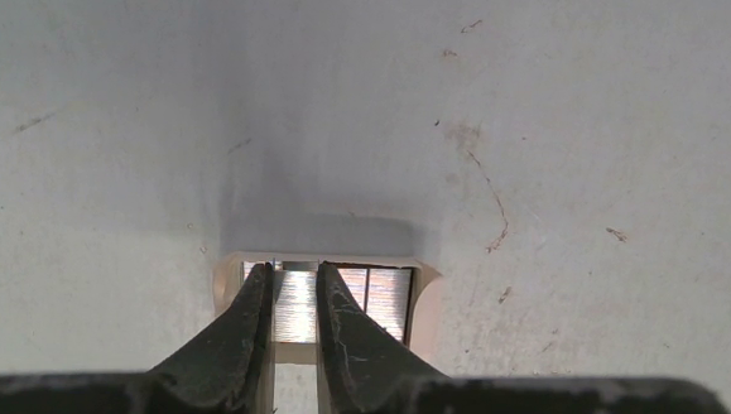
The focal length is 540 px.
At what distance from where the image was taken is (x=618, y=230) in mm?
171

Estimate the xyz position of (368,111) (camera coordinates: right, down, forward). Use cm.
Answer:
(0.0, -2.6, 15.3)

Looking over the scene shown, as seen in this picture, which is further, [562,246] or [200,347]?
[562,246]

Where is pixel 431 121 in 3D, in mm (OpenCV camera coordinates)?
(18, -24, 155)

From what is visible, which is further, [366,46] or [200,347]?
[366,46]

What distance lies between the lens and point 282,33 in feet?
0.471

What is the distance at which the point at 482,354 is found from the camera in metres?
0.180

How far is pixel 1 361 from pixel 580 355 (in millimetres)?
190

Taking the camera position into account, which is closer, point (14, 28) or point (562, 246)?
point (14, 28)

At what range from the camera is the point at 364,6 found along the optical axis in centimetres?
14.4

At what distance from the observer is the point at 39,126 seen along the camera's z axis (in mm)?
144

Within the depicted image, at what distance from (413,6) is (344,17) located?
18 mm

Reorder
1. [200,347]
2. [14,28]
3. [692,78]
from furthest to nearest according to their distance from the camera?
[692,78], [14,28], [200,347]

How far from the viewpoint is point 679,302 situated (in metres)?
0.181

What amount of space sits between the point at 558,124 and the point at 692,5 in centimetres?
4.4

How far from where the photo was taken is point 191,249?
16.0cm

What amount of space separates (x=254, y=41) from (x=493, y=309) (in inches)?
4.27

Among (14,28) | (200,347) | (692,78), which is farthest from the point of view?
(692,78)

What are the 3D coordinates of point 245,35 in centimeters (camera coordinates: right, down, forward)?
(-3.2, -4.6, 14.3)

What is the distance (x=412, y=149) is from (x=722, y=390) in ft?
0.445

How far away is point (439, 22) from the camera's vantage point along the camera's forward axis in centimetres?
14.7

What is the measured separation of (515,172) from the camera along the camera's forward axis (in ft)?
0.532

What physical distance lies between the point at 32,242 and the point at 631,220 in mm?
181
